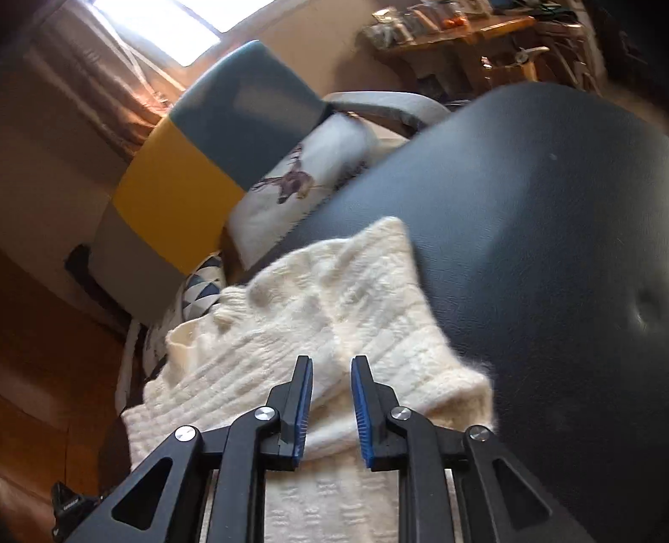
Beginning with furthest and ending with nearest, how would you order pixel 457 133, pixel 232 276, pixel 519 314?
pixel 232 276
pixel 457 133
pixel 519 314

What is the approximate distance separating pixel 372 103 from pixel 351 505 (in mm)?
540

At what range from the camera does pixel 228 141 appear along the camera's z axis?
2.054 ft

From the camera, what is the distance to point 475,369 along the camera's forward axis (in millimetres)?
109

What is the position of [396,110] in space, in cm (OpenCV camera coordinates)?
(9.9, -26.1, 35.9)

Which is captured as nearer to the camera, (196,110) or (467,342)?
(467,342)

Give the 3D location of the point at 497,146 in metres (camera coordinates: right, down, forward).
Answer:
(0.141, -0.113, 0.180)

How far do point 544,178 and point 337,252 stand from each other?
0.168 meters

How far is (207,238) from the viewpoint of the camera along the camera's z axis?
2.440 feet

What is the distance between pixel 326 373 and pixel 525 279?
0.121 metres

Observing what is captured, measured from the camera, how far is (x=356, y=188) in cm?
26.7

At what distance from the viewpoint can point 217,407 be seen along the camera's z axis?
0.578ft

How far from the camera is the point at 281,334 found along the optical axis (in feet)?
0.592

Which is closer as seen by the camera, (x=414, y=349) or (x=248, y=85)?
(x=414, y=349)

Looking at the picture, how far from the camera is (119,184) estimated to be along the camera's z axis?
1.988 feet

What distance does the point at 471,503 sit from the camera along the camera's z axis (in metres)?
0.039

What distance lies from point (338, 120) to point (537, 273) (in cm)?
58.7

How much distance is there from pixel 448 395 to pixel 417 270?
3.54 inches

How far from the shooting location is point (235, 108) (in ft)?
1.925

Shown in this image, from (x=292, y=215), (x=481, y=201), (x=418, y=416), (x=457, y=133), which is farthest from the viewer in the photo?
(x=292, y=215)

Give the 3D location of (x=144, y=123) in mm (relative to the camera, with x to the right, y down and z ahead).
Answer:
(-603, -501, 588)

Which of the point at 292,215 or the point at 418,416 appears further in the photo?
the point at 292,215

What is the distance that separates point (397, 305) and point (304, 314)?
0.068m
